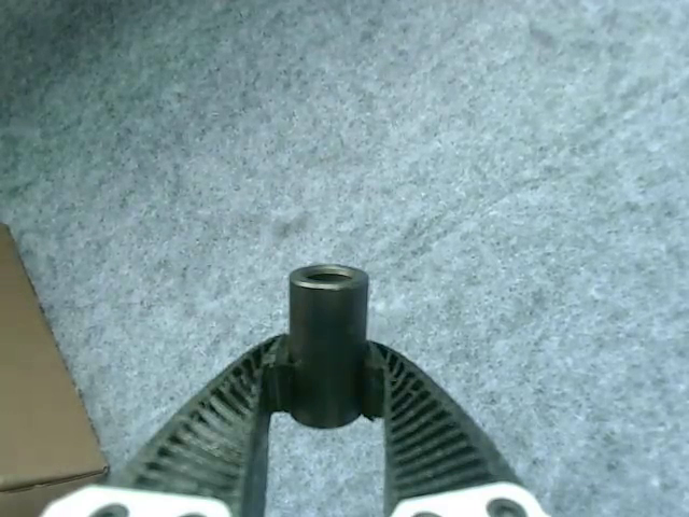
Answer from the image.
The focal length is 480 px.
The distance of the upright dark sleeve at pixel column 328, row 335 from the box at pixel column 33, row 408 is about 15.7 cm.
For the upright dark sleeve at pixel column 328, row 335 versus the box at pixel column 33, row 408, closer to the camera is the upright dark sleeve.
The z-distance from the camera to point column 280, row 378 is 10.9 cm.
